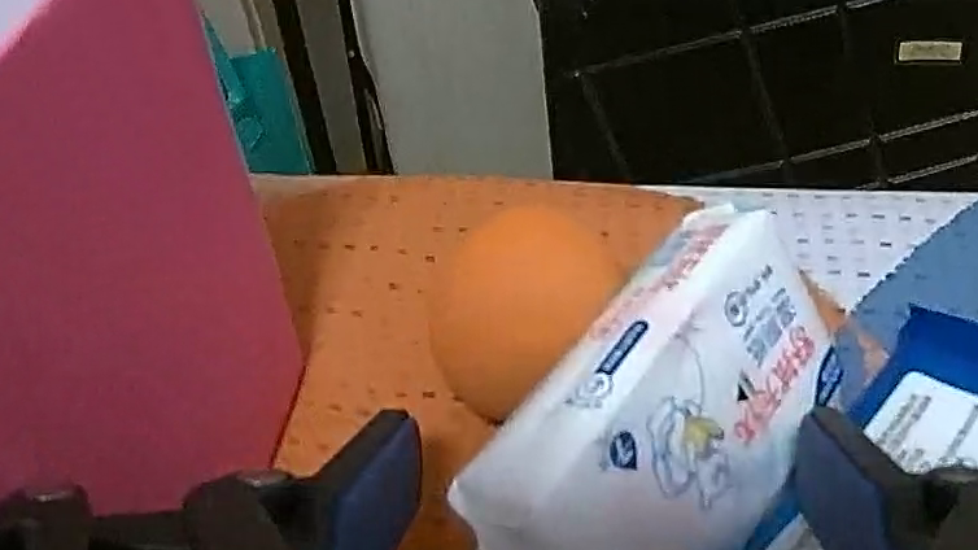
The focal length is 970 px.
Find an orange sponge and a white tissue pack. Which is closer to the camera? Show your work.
Orange sponge: pixel (525, 300), depth ≈ 17.6 cm
White tissue pack: pixel (655, 430), depth ≈ 15.1 cm
Compare the depths: 15.1 < 17.6
Answer: white tissue pack
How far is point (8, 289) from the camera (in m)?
0.10
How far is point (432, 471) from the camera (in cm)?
18.4
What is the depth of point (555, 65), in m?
0.71
